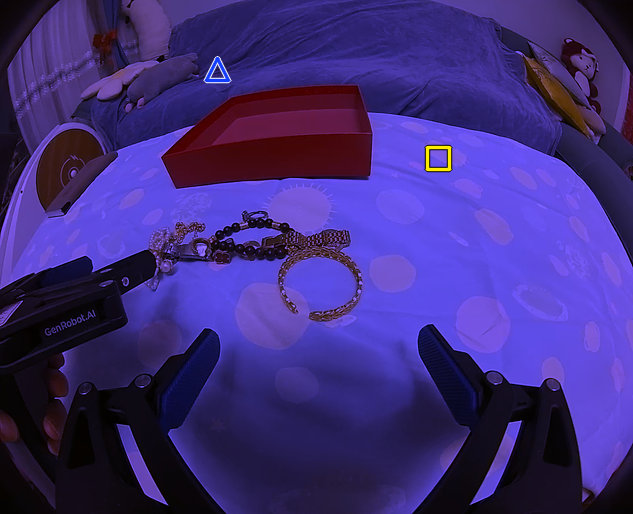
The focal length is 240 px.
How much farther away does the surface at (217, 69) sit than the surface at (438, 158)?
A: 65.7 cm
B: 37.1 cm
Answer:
A
